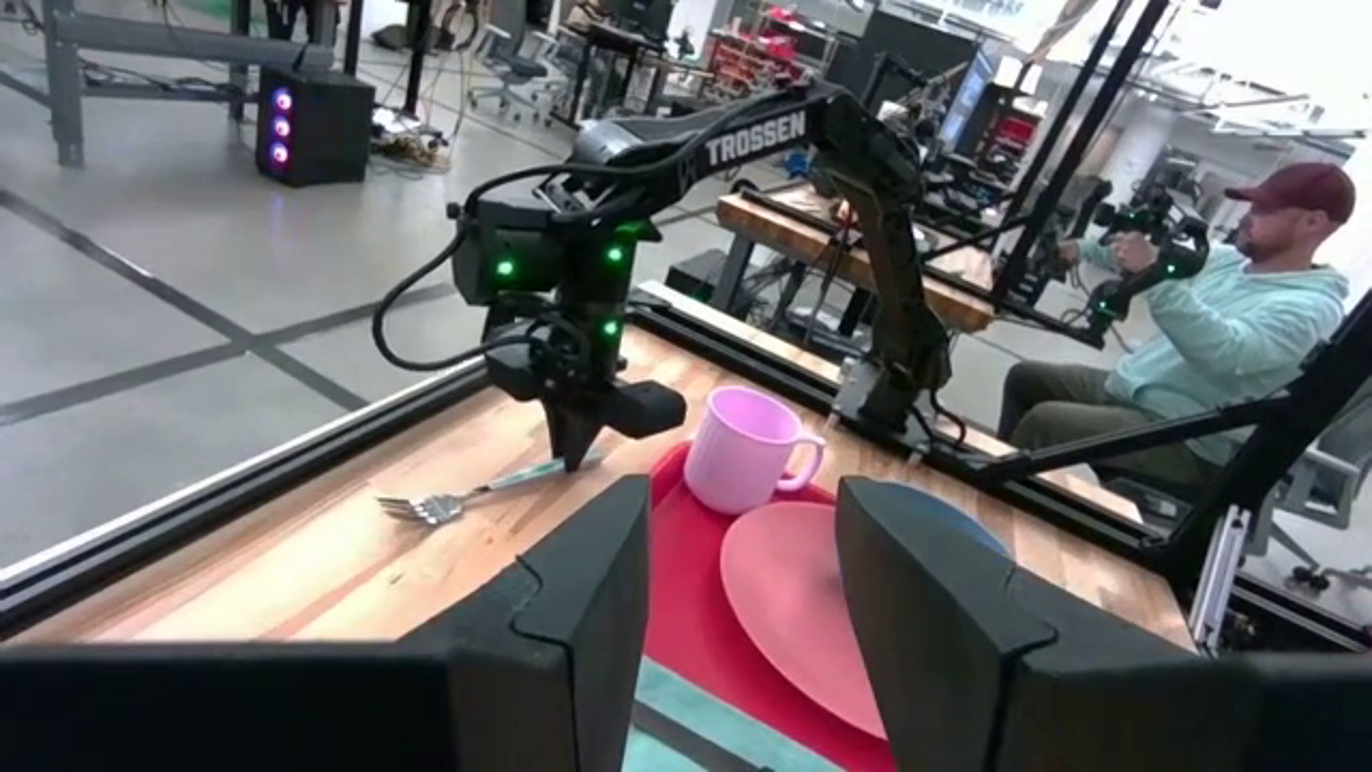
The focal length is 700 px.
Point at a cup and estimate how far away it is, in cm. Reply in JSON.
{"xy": [751, 436], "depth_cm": 57.6}
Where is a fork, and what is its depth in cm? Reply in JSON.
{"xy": [431, 511], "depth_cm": 51.3}
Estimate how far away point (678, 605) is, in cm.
51.0
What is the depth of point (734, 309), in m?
2.08
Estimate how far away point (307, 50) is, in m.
3.16
